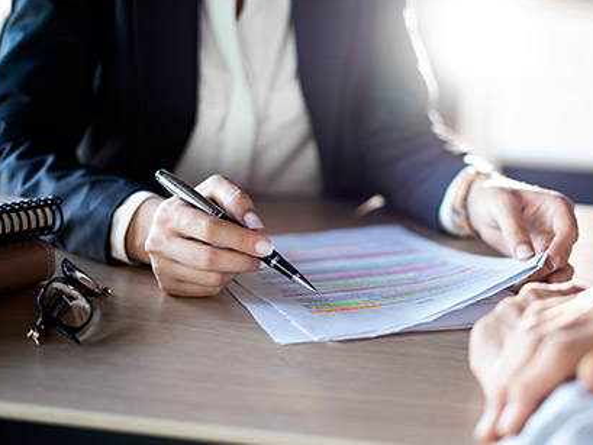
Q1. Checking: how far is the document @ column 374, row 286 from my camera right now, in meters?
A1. I'd estimate 0.748m.

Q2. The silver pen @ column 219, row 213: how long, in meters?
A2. About 0.139m.

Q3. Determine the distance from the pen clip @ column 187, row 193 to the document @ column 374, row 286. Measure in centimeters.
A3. Somewhere around 14.9cm.

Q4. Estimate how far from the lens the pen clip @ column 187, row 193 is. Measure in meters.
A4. The depth is 0.731m.

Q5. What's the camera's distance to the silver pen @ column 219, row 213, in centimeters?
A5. Roughly 72.4cm.

